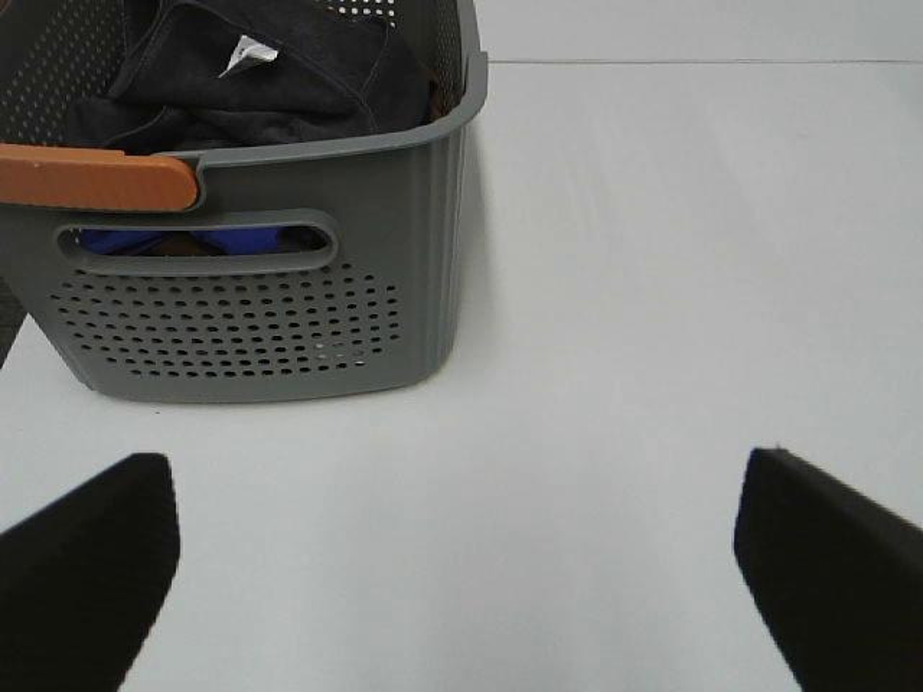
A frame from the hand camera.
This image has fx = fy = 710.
If the camera turned away from the towel at (274, 71) by mistake, from which edge of the view would the towel at (274, 71) leave, left or right?
Left.

Which way should the camera pan to push the towel at (274, 71) out of the frame as quickly as possible: left or right?
Right.

